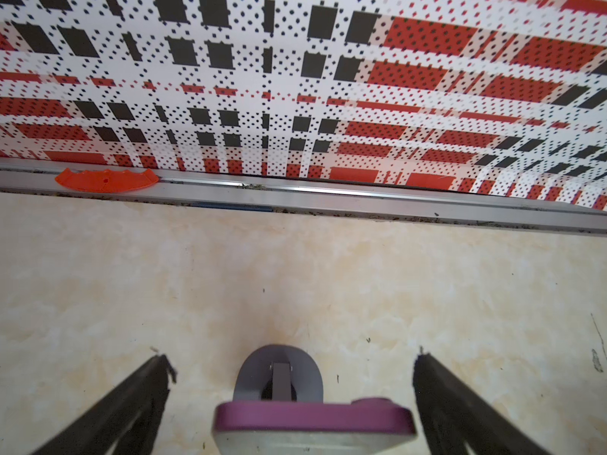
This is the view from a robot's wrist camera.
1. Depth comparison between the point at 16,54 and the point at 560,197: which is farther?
point at 560,197
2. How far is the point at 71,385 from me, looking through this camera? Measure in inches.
8.5
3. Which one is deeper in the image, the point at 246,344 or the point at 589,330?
point at 589,330
